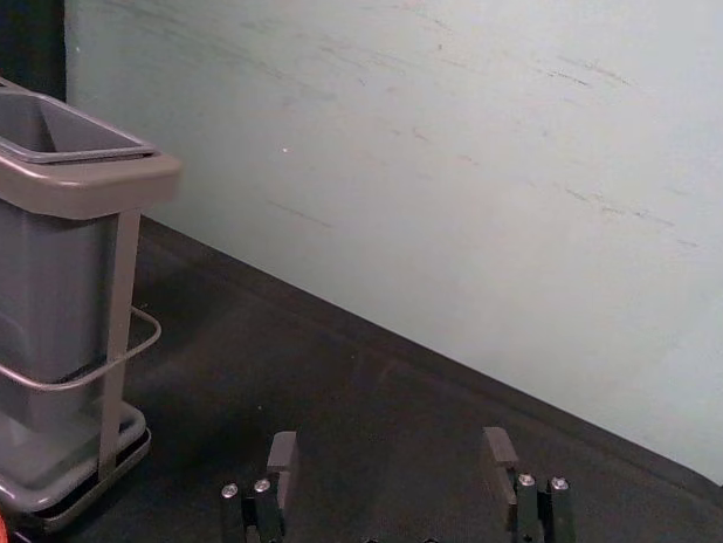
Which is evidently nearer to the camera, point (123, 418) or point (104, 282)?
point (104, 282)

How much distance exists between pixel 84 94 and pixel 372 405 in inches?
31.68

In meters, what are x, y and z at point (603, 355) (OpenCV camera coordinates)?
(0.363, 0.126, 0.689)

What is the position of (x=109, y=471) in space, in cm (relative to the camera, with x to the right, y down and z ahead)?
(-12.0, 9.5, 21.6)

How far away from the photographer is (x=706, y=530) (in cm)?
31.7

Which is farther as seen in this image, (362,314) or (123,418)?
(362,314)

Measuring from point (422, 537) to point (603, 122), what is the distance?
537 mm

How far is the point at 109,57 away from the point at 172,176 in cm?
75.7

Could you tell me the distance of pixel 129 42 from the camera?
0.742m

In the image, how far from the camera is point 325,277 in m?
0.787

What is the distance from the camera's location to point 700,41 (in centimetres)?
51.6

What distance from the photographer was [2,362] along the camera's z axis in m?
0.180

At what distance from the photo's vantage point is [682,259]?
60.6cm

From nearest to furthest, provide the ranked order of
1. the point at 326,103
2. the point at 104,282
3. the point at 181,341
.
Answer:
the point at 104,282 < the point at 181,341 < the point at 326,103

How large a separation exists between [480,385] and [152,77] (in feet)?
2.328

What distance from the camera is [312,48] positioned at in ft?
2.144

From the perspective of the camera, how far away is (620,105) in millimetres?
563

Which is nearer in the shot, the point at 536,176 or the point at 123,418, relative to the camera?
the point at 123,418

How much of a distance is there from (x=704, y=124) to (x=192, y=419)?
2.073 ft

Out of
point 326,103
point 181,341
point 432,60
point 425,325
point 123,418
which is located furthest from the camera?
point 425,325

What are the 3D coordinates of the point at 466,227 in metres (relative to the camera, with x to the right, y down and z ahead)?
(0.154, -0.064, 0.680)

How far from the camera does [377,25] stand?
0.616m

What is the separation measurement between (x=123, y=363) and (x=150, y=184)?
3.23 inches
